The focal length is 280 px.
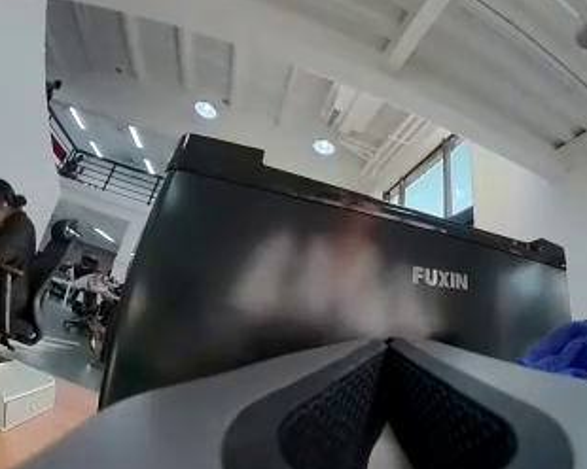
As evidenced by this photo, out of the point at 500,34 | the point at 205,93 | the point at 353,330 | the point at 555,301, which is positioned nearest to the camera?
the point at 353,330

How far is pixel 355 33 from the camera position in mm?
1563

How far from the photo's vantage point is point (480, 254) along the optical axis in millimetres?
203

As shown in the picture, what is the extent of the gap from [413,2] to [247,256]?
1842mm

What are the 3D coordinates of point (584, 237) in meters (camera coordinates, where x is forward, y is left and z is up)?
(1.575, -2.349, -0.097)

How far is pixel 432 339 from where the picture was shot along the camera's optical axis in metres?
0.177

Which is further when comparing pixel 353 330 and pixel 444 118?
pixel 444 118

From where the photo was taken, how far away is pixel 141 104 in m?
5.364

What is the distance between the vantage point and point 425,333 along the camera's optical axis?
177 mm

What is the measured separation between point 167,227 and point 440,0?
1707 mm

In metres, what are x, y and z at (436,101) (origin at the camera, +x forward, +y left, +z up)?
(1.685, -0.961, 0.945)

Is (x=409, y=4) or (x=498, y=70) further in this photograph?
(x=498, y=70)

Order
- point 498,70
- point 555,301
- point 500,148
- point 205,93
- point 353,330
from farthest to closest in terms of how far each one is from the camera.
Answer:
point 205,93 → point 500,148 → point 498,70 → point 555,301 → point 353,330

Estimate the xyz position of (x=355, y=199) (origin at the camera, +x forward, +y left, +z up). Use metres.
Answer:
(0.200, -0.043, 0.025)

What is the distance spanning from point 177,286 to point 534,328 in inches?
11.25

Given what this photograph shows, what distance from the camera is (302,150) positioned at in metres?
5.578

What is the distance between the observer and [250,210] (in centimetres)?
18.9

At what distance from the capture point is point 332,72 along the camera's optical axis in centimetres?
161.0

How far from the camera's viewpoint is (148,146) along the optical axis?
5644mm

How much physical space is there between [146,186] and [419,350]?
6.472 metres

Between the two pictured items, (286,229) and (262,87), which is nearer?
(286,229)

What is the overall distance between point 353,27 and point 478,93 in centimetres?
104.9
